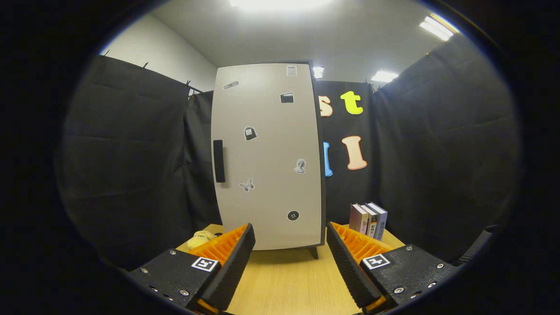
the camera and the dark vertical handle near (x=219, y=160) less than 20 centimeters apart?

No.

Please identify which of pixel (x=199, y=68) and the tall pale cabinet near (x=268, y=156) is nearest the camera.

The tall pale cabinet near (x=268, y=156).

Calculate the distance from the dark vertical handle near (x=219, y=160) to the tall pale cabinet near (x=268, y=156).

Approx. 14.3 centimeters.

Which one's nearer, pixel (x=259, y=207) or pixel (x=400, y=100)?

Pixel (x=259, y=207).

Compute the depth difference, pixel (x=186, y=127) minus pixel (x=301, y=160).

Approx. 75.1 centimeters.

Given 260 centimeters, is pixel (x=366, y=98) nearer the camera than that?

Yes.

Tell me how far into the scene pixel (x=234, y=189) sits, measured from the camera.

Approx. 43.1 centimeters.

